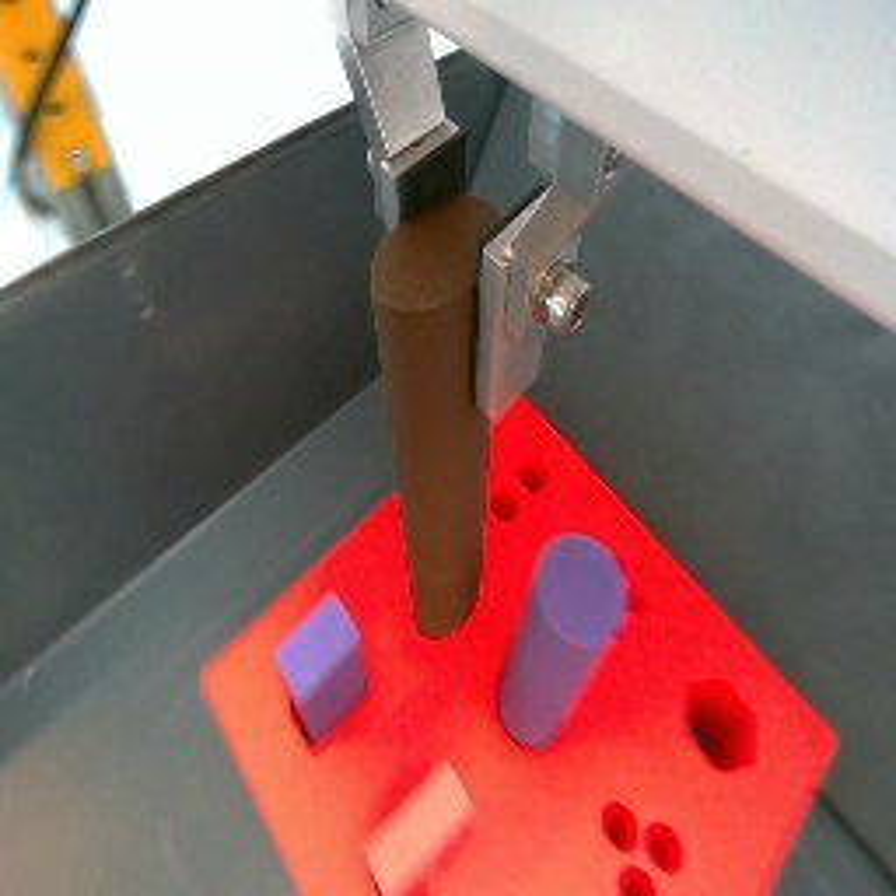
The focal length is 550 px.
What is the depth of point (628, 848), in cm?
25.2
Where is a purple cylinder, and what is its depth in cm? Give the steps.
Pixel: (575, 603)
Opposite edges: (521, 630), (601, 655)
Apparent size = √((601 − 521)² + (655 − 630)²) = 84 px
True size ≈ 3.1 cm
Depth = focal length × true size ÷ apparent size = 550 × 3.1 ÷ 84 = 20.3 cm
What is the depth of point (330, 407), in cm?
41.3
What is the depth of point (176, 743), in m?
0.306
